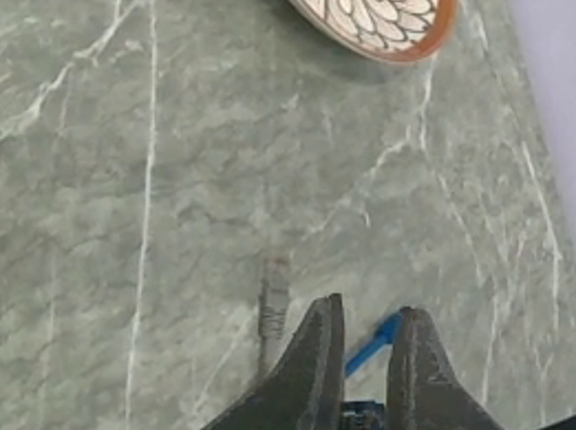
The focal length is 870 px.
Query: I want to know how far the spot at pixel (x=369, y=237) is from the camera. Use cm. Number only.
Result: 52.4
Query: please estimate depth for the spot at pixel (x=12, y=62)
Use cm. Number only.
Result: 38.5
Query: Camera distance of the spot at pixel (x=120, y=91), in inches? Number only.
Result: 16.6
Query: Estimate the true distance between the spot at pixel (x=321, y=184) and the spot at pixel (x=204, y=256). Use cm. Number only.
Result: 9.9
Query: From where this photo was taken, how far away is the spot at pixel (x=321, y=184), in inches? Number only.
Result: 19.8
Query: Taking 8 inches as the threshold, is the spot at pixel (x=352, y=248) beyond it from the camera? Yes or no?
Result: yes
